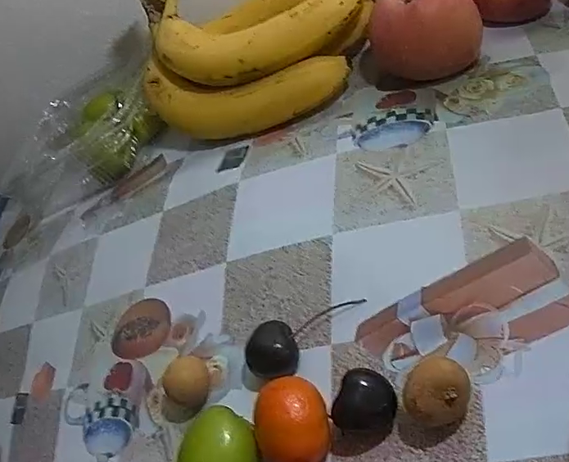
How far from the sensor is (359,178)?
282 millimetres

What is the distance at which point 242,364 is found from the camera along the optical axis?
0.249 metres

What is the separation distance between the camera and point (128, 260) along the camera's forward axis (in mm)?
350

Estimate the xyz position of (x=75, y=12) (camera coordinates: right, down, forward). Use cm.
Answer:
(-22.2, -23.4, 45.8)

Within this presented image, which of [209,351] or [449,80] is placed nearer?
[209,351]

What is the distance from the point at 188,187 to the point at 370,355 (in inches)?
7.85

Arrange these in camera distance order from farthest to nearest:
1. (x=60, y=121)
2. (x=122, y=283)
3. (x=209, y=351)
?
1. (x=60, y=121)
2. (x=122, y=283)
3. (x=209, y=351)

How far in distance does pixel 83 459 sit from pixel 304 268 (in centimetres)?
17.9

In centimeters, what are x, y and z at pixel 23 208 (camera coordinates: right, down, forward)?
(-30.7, -4.1, 53.5)

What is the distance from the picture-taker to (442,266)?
22.4 centimetres

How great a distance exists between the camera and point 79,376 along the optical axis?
0.312 m

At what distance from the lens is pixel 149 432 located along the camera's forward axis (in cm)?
25.5

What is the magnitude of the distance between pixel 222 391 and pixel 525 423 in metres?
0.149

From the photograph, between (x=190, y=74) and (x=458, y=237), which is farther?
(x=190, y=74)

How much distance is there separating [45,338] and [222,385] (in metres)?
0.192

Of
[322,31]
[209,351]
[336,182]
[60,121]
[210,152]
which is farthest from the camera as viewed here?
[60,121]

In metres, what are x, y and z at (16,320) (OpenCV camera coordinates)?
(-0.240, 0.064, 0.395)

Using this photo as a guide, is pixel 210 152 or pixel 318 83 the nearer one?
pixel 318 83

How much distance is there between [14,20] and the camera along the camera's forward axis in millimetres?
464

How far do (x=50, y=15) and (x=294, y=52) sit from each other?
12.31 inches

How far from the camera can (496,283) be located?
0.677 feet

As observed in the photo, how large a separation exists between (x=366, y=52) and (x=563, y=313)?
261mm

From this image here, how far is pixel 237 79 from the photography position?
343mm
